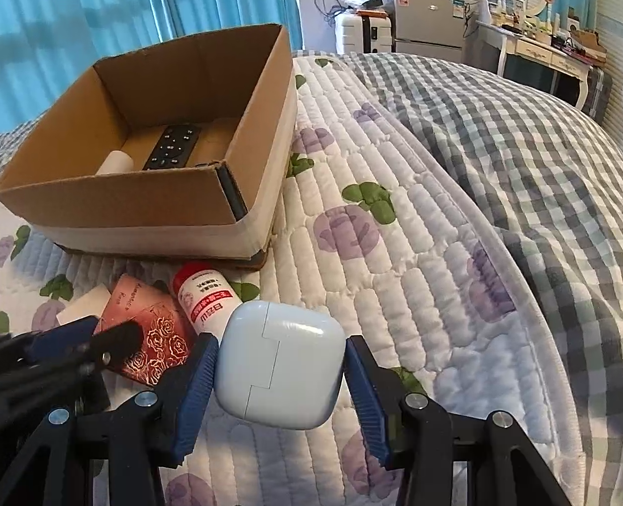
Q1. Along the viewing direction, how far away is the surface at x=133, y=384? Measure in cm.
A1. Around 16.6 cm.

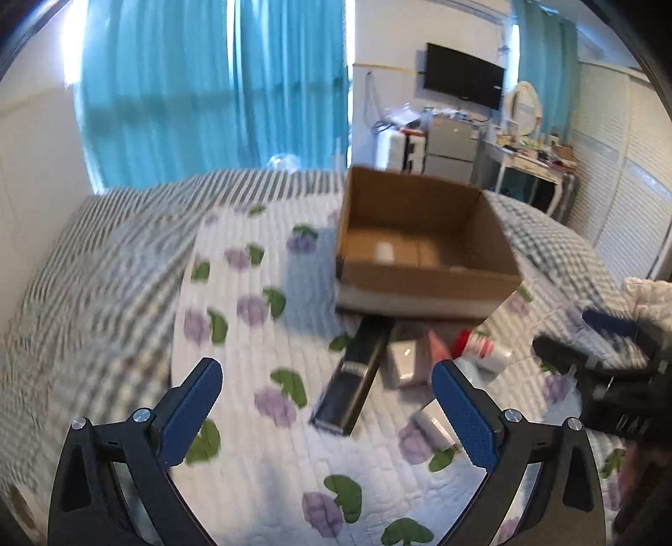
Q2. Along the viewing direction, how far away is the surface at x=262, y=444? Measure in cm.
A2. Around 19.4 cm.

